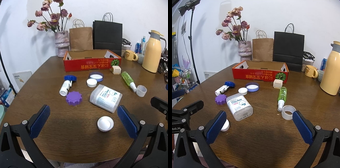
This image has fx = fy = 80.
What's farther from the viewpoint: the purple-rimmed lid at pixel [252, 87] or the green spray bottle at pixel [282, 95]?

The purple-rimmed lid

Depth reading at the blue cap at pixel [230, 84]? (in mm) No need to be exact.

372 millimetres

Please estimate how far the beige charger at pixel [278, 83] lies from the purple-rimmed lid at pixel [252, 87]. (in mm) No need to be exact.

127 millimetres

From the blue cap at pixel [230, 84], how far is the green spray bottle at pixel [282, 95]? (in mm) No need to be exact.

244 millimetres

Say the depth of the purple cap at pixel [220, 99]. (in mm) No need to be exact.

295 millimetres

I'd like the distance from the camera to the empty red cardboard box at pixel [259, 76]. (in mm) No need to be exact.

442 millimetres

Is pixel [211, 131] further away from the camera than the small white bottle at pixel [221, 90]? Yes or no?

No

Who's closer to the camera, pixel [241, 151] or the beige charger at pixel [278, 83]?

Pixel [241, 151]

